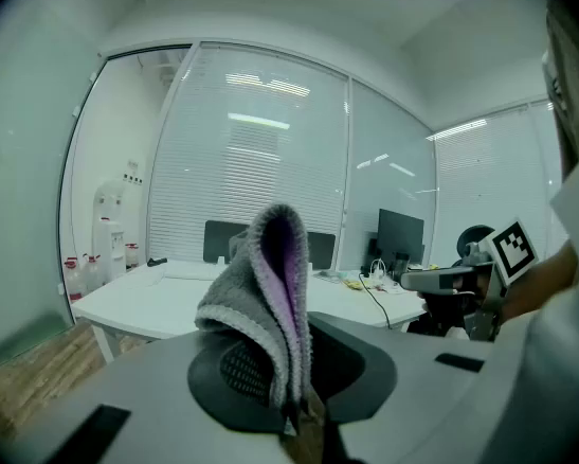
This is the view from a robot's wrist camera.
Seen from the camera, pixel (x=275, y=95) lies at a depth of 35.1 inches.
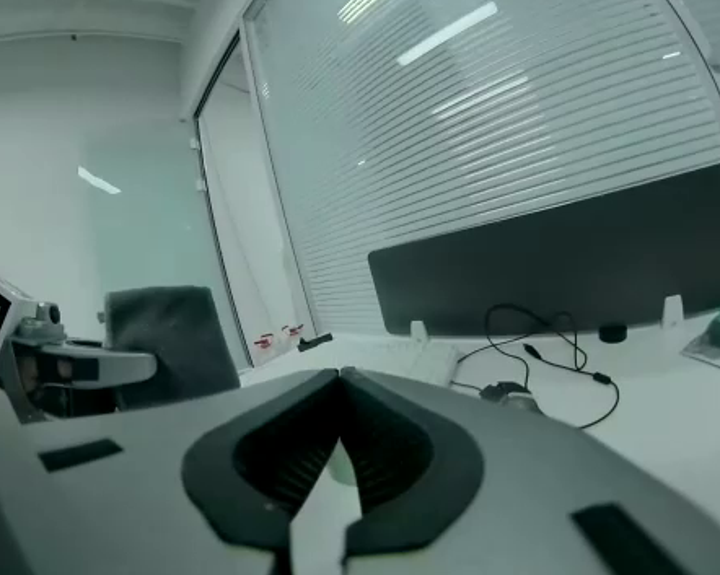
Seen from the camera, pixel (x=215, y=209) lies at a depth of 63.1 inches.
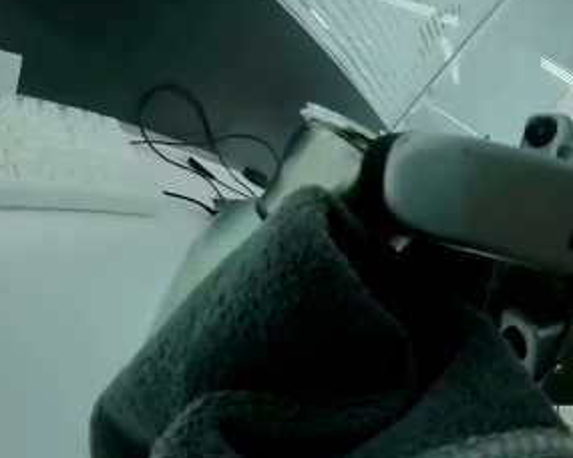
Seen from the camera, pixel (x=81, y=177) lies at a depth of 8.3 inches.
